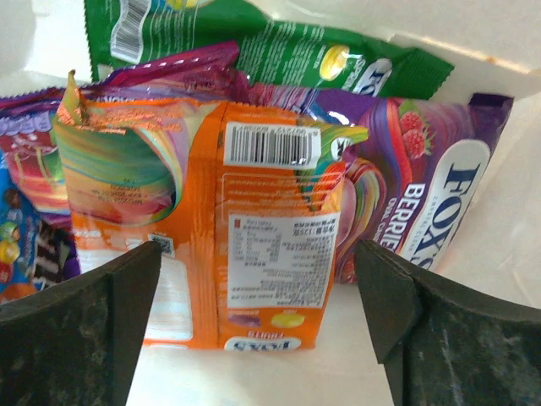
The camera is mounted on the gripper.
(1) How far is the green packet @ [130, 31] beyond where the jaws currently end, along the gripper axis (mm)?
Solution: 86
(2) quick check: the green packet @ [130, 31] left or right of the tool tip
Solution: left
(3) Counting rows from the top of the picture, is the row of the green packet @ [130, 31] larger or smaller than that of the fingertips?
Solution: smaller
